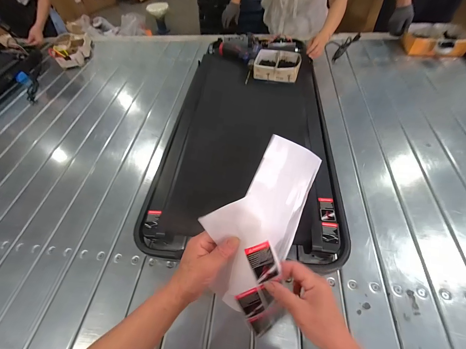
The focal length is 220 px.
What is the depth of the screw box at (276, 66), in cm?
89.5
